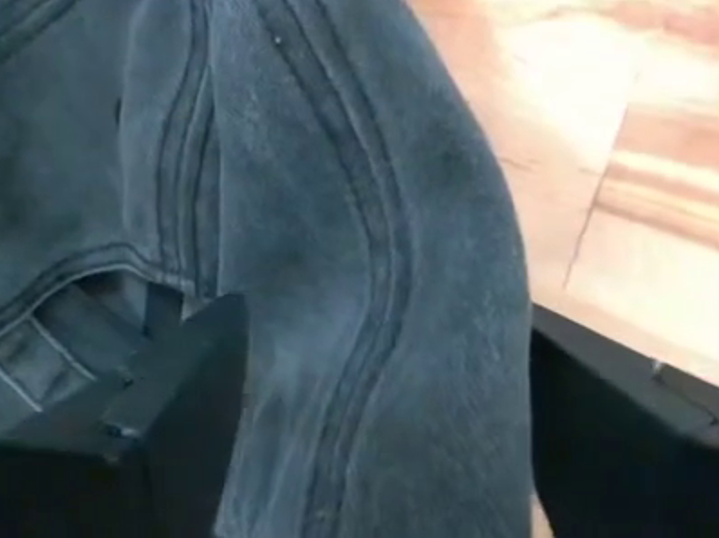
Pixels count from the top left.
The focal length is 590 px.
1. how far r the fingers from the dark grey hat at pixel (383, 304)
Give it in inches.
That's about 0.1 in.
